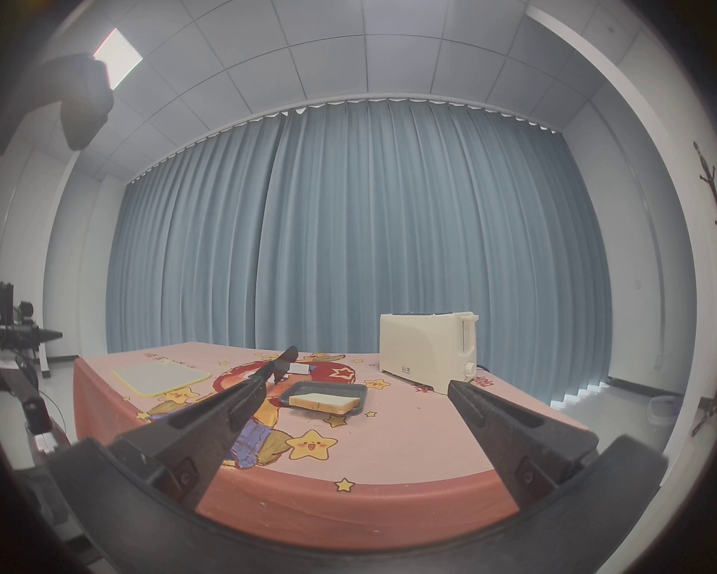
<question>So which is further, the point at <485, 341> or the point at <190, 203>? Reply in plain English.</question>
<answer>Between the point at <190, 203> and the point at <485, 341>, the one that lies farther from the camera is the point at <190, 203>.</answer>
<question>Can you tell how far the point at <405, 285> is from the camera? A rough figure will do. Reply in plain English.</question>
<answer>The point at <405, 285> has a depth from the camera of 4ft.</answer>
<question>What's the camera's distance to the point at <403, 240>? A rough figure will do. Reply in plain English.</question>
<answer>The camera sees the point at <403, 240> at a depth of 4ft.</answer>
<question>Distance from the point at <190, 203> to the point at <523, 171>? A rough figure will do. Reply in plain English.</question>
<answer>The point at <190, 203> lies at a distance from the point at <523, 171> of about 10ft.</answer>
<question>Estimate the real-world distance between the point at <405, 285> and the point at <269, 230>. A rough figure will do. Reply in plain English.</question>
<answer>Measured point to point, the point at <405, 285> and the point at <269, 230> are 3ft apart.</answer>
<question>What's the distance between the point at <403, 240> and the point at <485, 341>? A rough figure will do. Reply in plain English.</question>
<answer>distance from the point at <403, 240> to the point at <485, 341> is roughly 3ft</answer>
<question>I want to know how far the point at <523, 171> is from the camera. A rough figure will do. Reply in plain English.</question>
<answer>Looking through the camera, the point at <523, 171> is about 4ft away.</answer>
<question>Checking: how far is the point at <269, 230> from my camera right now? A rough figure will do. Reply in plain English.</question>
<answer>Seen from the camera, the point at <269, 230> lies at a depth of 4ft.</answer>
